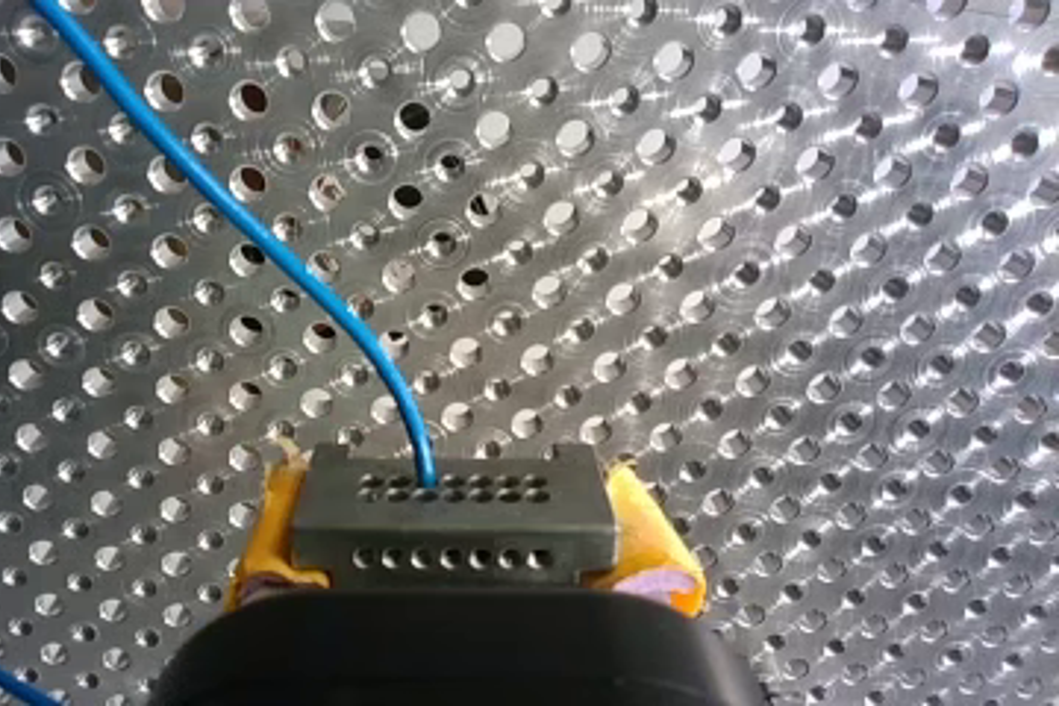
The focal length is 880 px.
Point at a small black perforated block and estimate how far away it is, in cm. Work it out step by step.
Pixel: (510, 528)
Endpoints: (295, 516), (613, 516)
Apparent span = 613 − 295 = 318 px
Actual span ≈ 4.3 cm
Depth = focal length × actual span ÷ apparent span = 880 × 4.3 ÷ 318 = 11.9 cm
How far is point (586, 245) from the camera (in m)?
0.230
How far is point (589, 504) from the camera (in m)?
0.120
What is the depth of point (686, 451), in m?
0.257
